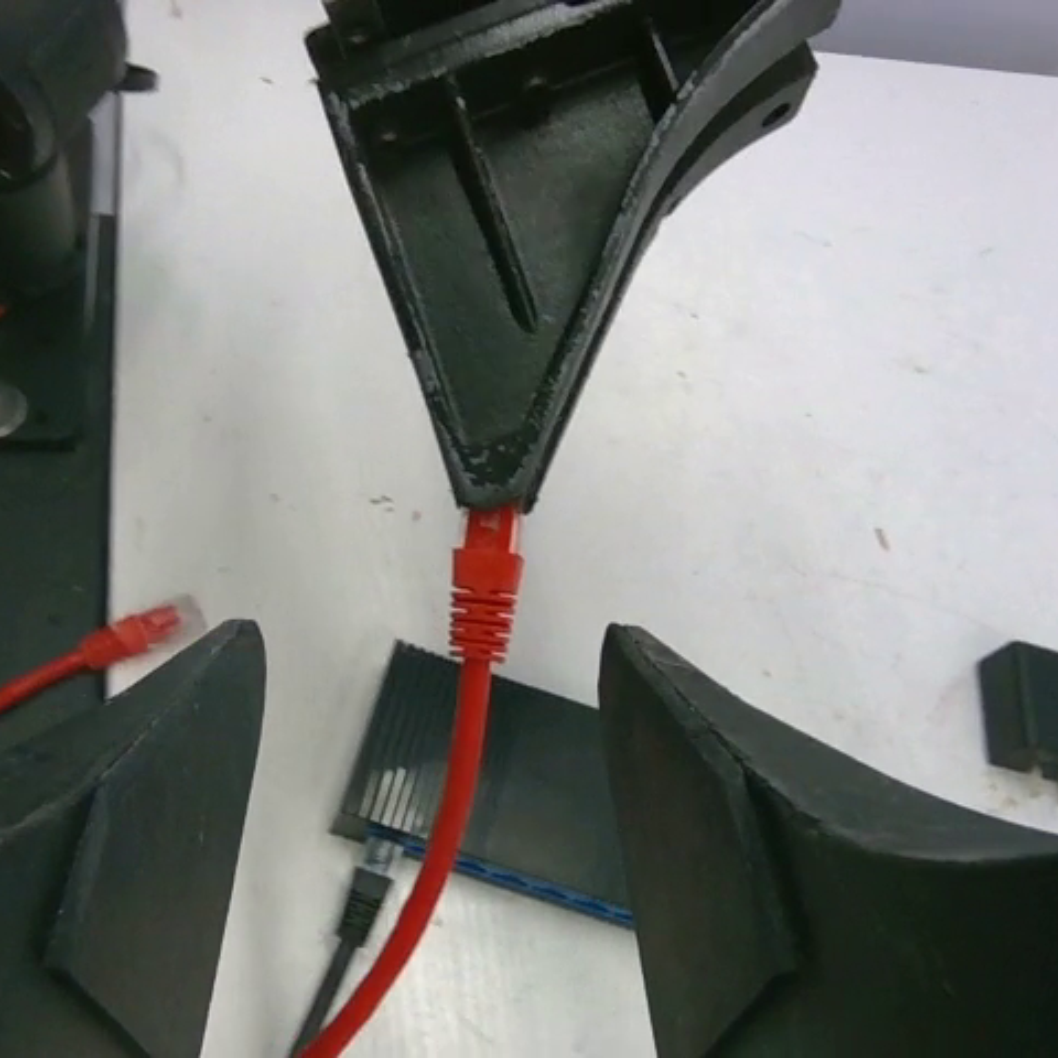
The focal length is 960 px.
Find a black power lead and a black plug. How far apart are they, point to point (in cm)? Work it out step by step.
Black power lead: at (369, 887), depth: about 30.9 cm
Black plug: at (1037, 693), depth: about 39.1 cm
Gap in the image plane: about 27.3 cm
Depth gap = 39.1 - 30.9 = 8.2 cm
Distance = sqrt(gap in the image plane^2 + depth gap^2) = sqrt(27.3^2 + 8.2^2) = 28.5 cm
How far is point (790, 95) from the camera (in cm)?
20.5
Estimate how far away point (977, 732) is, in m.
0.406
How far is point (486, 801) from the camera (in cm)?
32.1
